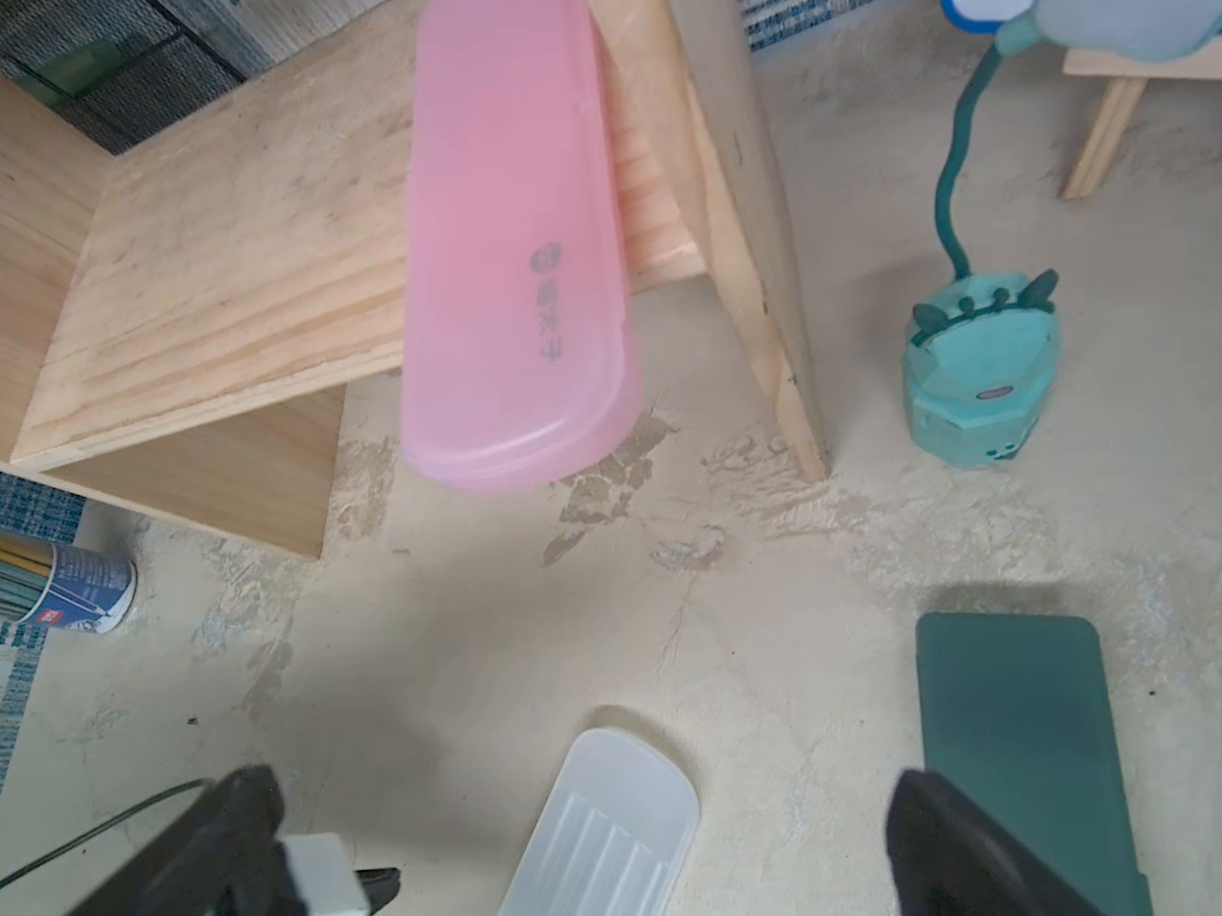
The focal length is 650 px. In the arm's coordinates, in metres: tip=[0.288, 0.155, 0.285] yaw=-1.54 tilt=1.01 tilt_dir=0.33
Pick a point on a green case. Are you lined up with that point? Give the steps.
Green case: at (1011, 672)
Spot straight below the gripper: (824, 811)
Error right in the picture ≈ 0.090 m
Error up in the picture ≈ 0.050 m
Picture right, in the arm's axes = (cos(yaw), sin(yaw)) = (cos(-1.54), sin(-1.54)) = (0.031, -1.000)
Picture up, in the arm's axes = (-sin(yaw), cos(yaw)) = (1.000, 0.031)
Move = error right · picture right + error up · picture up = 0.090 · (0.031, -1.000) + 0.050 · (1.000, 0.031) = (0.053, -0.088) m
Goal = tip + move = (0.288, 0.155) + (0.053, -0.088) = (0.341, 0.067) m
Distance to move = √(0.053² + (-0.088)²) = 0.103 m
Lined up (within 0.02 m)? 0.103 ≥ 0.02, so no
